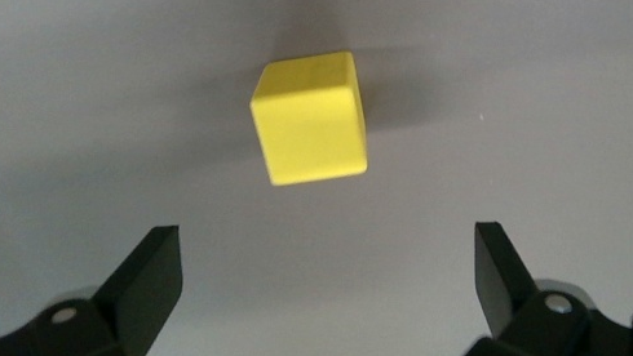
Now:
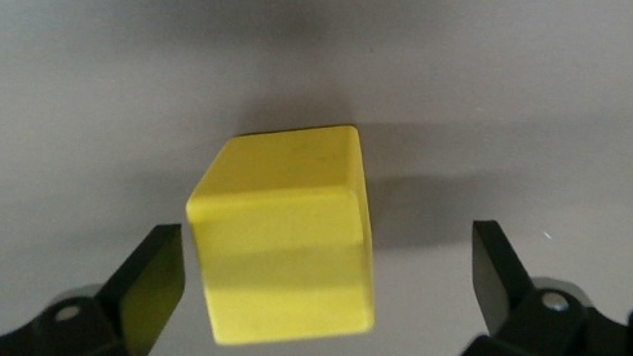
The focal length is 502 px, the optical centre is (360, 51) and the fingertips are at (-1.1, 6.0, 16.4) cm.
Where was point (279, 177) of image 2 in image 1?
[305, 85]
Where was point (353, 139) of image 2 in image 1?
[349, 59]
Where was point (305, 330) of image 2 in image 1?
[326, 173]
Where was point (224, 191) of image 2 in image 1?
[271, 94]
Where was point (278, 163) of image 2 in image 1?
[303, 77]
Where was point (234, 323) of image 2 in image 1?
[284, 171]
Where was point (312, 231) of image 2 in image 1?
[327, 114]
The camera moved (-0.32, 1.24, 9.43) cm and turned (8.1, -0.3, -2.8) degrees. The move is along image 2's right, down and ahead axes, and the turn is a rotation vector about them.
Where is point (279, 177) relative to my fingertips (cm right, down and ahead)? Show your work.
Match in image 1: (305, 85)
Lens distortion: small
Corrected for the turn = (305, 85) rotated by (-8.1, 0.3, 2.8) degrees = (303, 155)
Disparity in x = 303 − 279 = 24 px
Pixels from centre = 303 − 360 = -57 px
Depth = (focal length × move right − pixels from centre × move ahead) ÷ disparity = (502 × (-0.32) − (-57) × 9.43) ÷ 24 = (-160.64 − (-537.51)) ÷ 24 = 376.87 ÷ 24 = 15.7 cm
Right of the camera = (x − centre x) × depth ÷ focal length = (279 − 360) × 15.7 ÷ 502 = -2.5 cm
Down from the camera = (y − centre y) × depth ÷ focal length = (177 − 51) × 15.7 ÷ 502 = 3.9 cm
From the fingertips = (right, down, depth) − fingertips = (-2.5, 3.9, 15.7) − (-1.1, 6.0, 16.4) = (-1.4, -2.1, -0.7) cm
Would closing now pinch that exact spot? no
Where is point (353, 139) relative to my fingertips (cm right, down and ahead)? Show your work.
Match in image 1: (349, 59)
Lens distortion: small
Corrected for the turn = (349, 59) rotated by (-8.1, 0.3, 2.8) degrees = (349, 130)
Disparity in y = 130 − 139 = -9 px, too small to triangulate
Depth ≈ 17.4 cm
Right of the camera = (x − centre x) × depth ÷ focal length = (353 − 360) × 17.4 ÷ 502 = -0.2 cm
Down from the camera = (y − centre y) × depth ÷ focal length = (139 − 51) × 17.4 ÷ 502 = 3.1 cm
From the fingertips = (right, down, depth) − fingertips = (-0.2, 3.1, 17.4) − (-1.1, 6.0, 16.4) = (0.9, -2.9, 1.0) cm
Would closing now pinch that exact spot? no
